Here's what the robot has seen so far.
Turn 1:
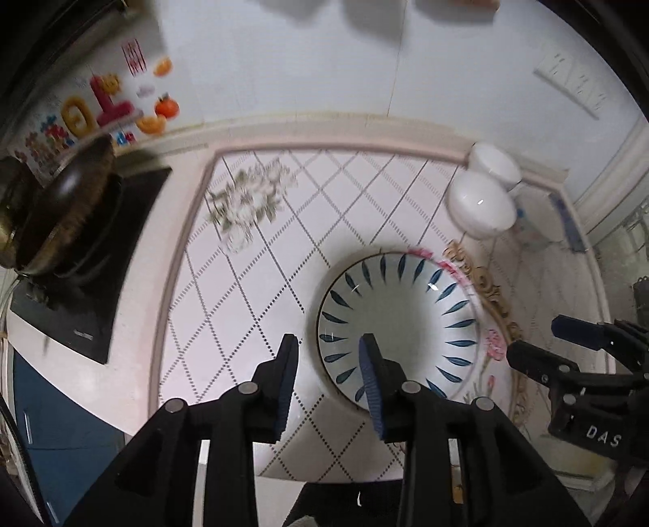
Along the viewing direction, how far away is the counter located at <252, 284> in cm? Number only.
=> 31.1
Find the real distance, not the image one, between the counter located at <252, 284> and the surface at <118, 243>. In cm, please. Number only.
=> 29.2
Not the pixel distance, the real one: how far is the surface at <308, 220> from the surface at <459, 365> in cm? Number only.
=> 27.7
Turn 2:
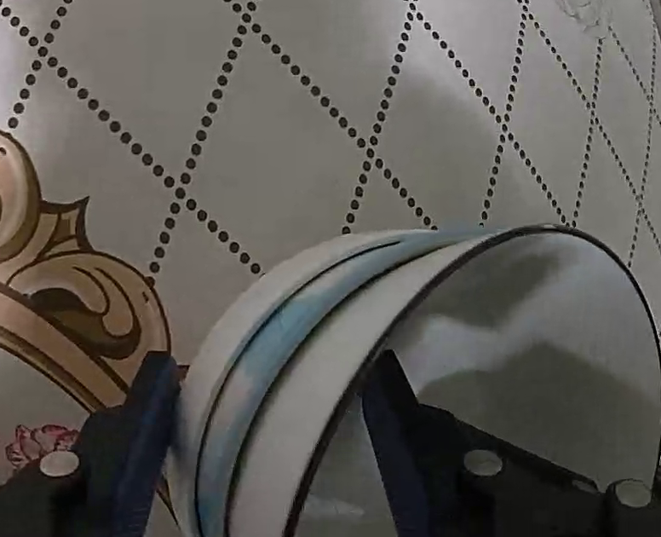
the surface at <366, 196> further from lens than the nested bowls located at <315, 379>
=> yes
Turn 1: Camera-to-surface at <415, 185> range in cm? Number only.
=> 38.4
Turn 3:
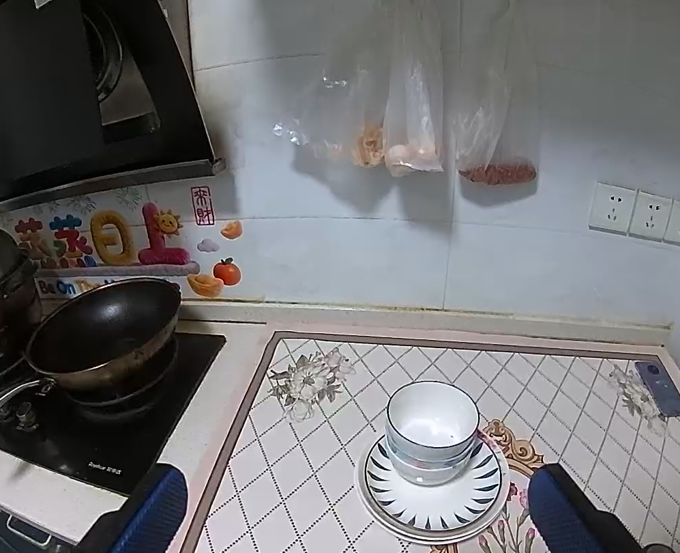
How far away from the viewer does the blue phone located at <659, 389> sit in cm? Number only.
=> 62.8
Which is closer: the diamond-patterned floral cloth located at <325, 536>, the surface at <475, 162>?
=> diamond-patterned floral cloth located at <325, 536>
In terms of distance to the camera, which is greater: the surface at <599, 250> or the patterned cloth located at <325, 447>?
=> surface at <599, 250>
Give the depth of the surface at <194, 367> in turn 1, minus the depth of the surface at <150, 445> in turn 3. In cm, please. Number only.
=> -30.7
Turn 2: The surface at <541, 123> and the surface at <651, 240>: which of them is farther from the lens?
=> surface at <651, 240>
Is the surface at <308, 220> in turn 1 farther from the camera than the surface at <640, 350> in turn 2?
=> yes
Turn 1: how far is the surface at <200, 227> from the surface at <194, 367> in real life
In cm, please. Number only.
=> 21.1
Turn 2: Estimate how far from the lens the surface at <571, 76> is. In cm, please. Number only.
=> 22.1
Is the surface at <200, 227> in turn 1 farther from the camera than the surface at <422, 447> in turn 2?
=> yes
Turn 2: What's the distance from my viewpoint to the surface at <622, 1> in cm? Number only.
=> 23.7
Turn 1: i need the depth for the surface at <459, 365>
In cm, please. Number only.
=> 23.7
